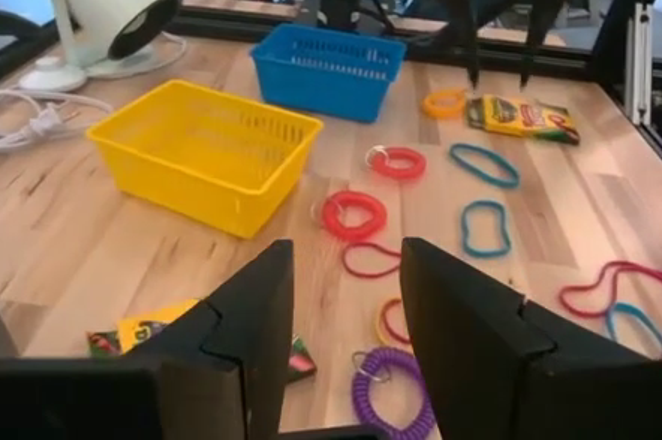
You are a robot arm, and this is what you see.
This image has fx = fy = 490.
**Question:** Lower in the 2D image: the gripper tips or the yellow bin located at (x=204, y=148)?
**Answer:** the gripper tips

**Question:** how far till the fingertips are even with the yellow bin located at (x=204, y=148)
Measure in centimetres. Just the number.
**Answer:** 33.4

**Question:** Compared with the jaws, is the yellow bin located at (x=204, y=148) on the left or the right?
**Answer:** left

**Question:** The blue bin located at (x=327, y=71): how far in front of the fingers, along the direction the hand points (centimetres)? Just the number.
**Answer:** 40.1

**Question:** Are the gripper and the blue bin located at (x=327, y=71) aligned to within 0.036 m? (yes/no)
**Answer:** yes

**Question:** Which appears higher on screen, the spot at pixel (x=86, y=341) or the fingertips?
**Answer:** the fingertips

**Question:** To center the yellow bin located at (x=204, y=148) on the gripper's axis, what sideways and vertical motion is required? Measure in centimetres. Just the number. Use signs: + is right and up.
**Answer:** (-10.8, -7.5)

